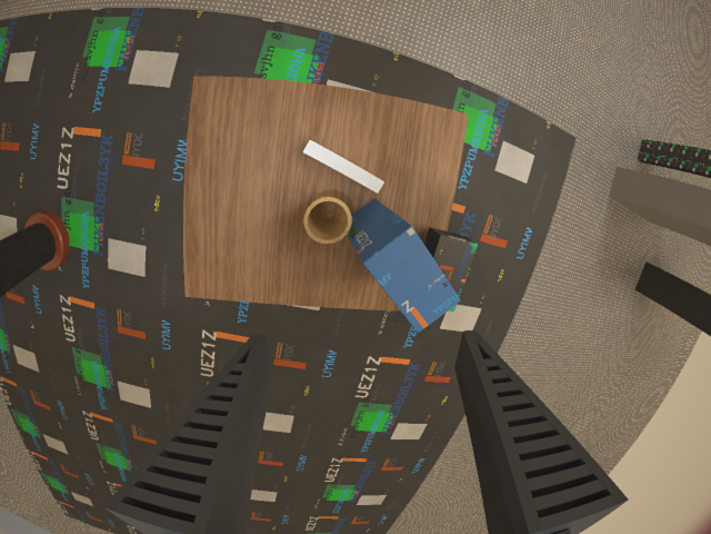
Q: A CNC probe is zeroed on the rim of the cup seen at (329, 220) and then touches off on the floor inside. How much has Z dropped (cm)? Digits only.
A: 6
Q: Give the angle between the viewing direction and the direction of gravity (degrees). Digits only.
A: 23
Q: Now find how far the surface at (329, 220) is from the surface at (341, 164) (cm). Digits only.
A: 7
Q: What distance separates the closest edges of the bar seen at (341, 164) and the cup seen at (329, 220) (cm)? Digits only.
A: 3
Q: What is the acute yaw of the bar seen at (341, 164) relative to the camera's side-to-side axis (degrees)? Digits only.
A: 30
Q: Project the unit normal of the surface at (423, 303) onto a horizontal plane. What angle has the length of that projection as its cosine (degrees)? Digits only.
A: 90
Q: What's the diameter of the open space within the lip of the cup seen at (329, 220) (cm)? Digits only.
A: 4
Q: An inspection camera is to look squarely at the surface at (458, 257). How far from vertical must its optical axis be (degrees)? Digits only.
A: 0
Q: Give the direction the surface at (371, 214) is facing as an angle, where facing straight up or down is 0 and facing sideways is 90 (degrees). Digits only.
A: 90
